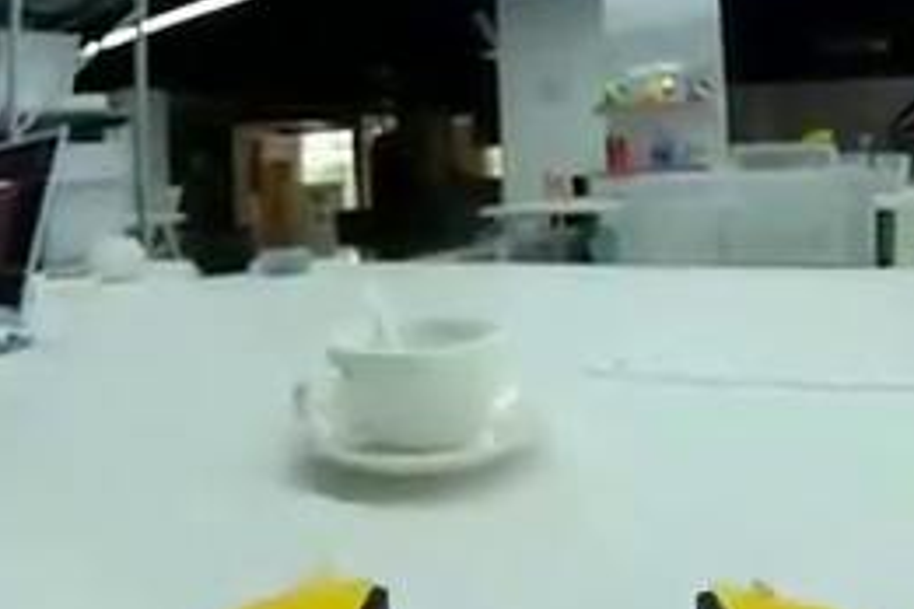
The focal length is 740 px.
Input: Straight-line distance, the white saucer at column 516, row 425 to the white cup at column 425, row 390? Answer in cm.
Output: That's roughly 8.0 cm.
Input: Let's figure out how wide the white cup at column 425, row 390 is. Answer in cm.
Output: About 9.0 cm.
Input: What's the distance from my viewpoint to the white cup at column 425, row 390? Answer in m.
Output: About 0.362 m.
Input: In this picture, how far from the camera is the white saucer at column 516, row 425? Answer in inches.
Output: The white saucer at column 516, row 425 sits about 16.6 in away.
